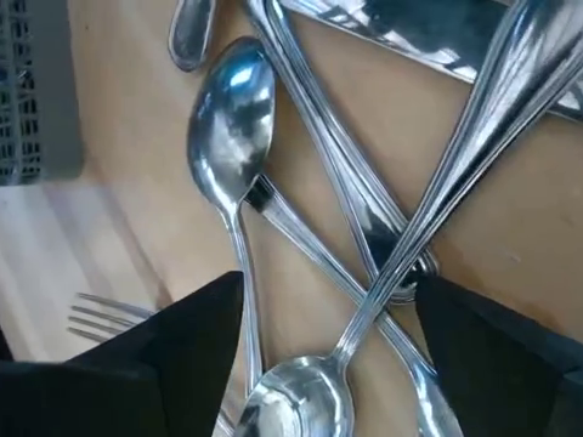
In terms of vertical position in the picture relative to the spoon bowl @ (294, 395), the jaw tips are further up.
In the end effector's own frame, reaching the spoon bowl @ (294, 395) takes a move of 1.1 cm left, 4.7 cm down and 1.0 cm forward.
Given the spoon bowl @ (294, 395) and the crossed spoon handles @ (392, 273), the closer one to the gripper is the crossed spoon handles.
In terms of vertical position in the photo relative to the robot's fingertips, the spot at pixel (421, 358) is further down.
